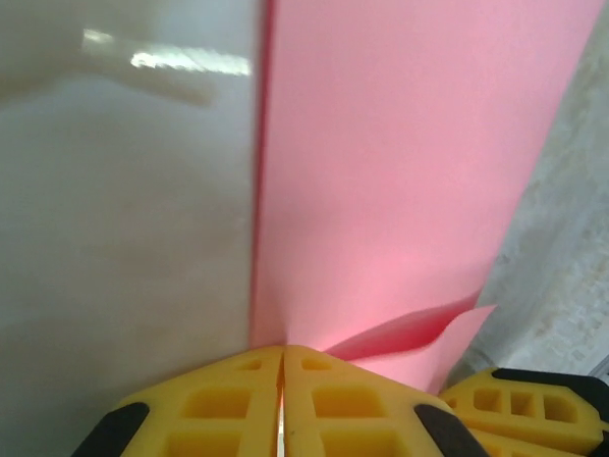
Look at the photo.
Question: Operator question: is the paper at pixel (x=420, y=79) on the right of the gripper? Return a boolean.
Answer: True

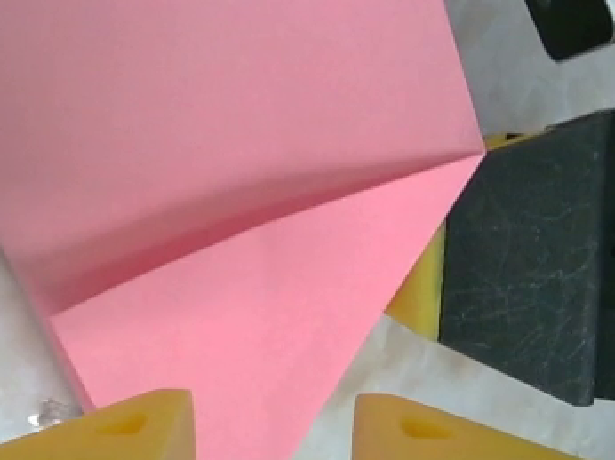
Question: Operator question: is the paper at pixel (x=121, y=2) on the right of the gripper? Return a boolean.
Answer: False

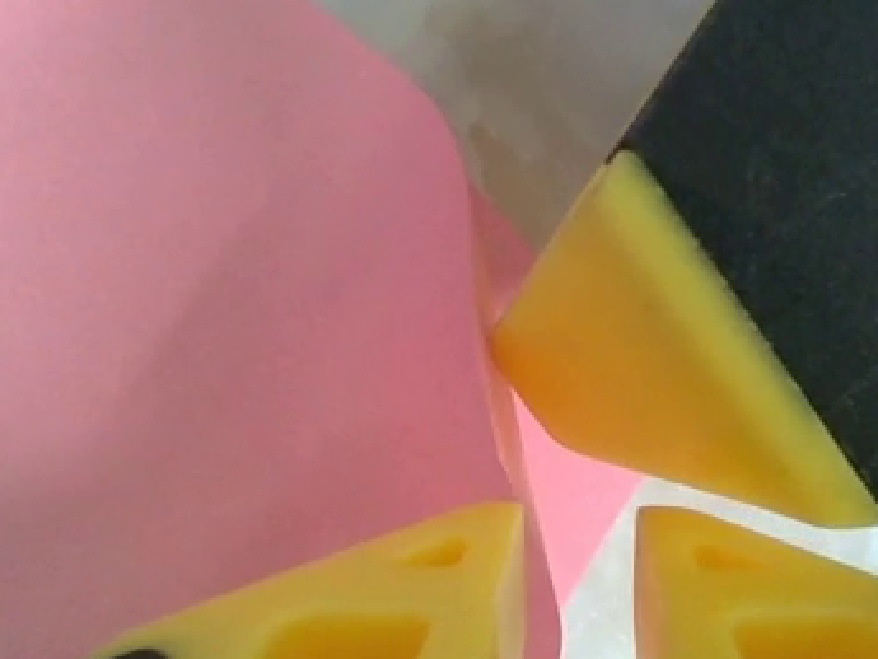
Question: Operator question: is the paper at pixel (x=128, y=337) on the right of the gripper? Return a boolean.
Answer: False

